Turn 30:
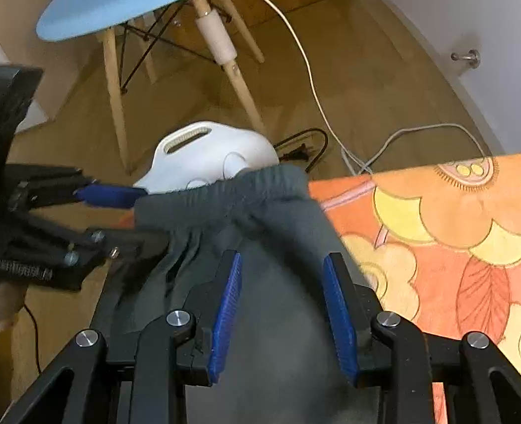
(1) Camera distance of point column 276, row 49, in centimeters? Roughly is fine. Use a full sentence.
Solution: The depth at point column 276, row 49 is 87 cm.
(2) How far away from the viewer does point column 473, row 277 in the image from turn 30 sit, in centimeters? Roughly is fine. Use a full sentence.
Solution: The depth at point column 473, row 277 in the image from turn 30 is 16 cm.
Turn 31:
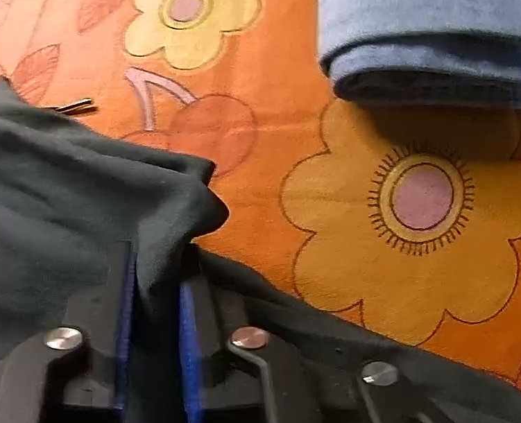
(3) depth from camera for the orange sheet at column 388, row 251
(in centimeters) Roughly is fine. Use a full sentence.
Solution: The orange sheet at column 388, row 251 appears at a camera distance of 15 cm.
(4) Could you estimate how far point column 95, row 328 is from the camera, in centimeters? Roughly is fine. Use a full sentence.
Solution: Measured from the camera, point column 95, row 328 is 8 cm away.
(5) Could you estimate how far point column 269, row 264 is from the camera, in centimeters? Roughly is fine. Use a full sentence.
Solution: The distance between the camera and point column 269, row 264 comes out to 16 cm.
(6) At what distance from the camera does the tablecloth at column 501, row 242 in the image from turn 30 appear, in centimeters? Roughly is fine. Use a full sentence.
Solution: Looking through the camera, the tablecloth at column 501, row 242 in the image from turn 30 is about 16 cm away.
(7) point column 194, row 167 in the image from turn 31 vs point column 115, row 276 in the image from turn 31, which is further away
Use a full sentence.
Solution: In terms of distance to the camera, between point column 194, row 167 in the image from turn 31 and point column 115, row 276 in the image from turn 31 the larger belongs to point column 194, row 167 in the image from turn 31.
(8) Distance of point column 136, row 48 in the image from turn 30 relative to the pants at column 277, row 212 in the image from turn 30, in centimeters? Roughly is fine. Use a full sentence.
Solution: The segment joining the pants at column 277, row 212 in the image from turn 30 and point column 136, row 48 in the image from turn 30 has a length of 108 cm.
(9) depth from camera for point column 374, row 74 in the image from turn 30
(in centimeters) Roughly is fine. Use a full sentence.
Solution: Looking through the camera, point column 374, row 74 in the image from turn 30 is about 74 cm away.
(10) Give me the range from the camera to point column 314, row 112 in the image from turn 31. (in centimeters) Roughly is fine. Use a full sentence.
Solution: In camera coordinates, point column 314, row 112 in the image from turn 31 has a depth of 17 cm.
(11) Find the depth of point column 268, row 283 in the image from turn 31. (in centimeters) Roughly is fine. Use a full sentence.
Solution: Looking through the camera, point column 268, row 283 in the image from turn 31 is about 16 cm away.
